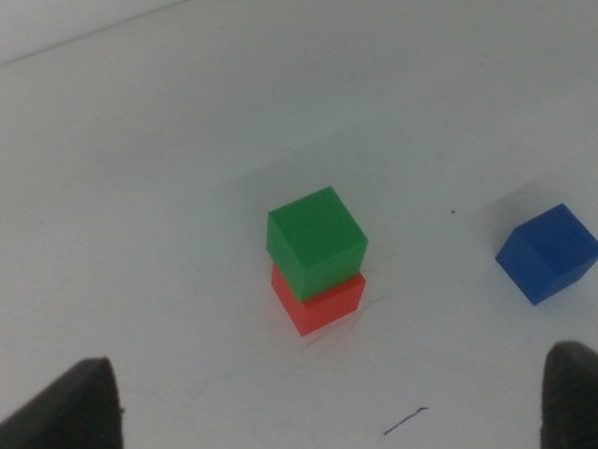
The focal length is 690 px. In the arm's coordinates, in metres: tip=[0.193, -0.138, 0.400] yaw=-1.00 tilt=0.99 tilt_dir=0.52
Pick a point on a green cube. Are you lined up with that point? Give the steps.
Green cube: pixel (318, 238)
Going straight down, the gripper lands: below the picture
Offset right in the picture ≈ 0.017 m
Offset up in the picture ≈ 0.206 m
Picture right, in the arm's axes = (cos(yaw), sin(yaw)) = (cos(-1.00), sin(-1.00)) = (0.540, -0.841)
Picture up, in the arm's axes = (-sin(yaw), cos(yaw)) = (0.841, 0.540)
Move = offset right × picture right + offset up × picture up = 0.017 × (0.540, -0.841) + 0.206 × (0.841, 0.540) = (0.182, 0.097) m
Goal = tip + move = (0.193, -0.138) + (0.182, 0.097) = (0.375, -0.041) m
Distance to move = √(0.182² + 0.097²) = 0.206 m
Lined up (within 0.02 m)? 0.206 ≥ 0.02, so no
